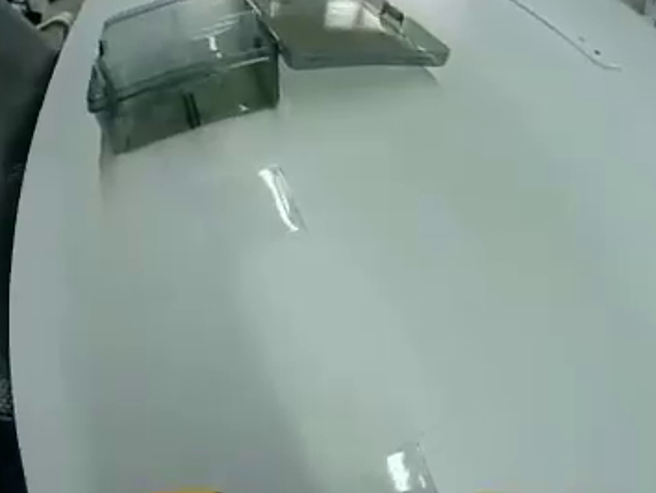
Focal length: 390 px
Less than 10 cm between the lens and pixel <397, 80>? Answer yes or no. Answer: no
Estimate the distance from the camera to pixel <549, 76>. Give it in cm. Tell me briefly. Answer: 30.3 cm from the camera.
Less than 7 cm from the camera: is that where pixel <299, 399> is? Answer yes or no. Answer: no
Can you tell how far pixel <495, 104> is from the camera (cm)? Tell me briefly. Answer: Close to 26.1 cm.
the depth at pixel <618, 480> (cm)? Tell me briefly. Answer: About 12.1 cm.
Pixel <488, 479> nearer to the lens than pixel <39, 86>? Answer yes or no. Answer: yes
Distance of pixel <495, 104> relative to pixel <299, 399> (cm)? Tell me briefly. Answer: Just about 24.5 cm.
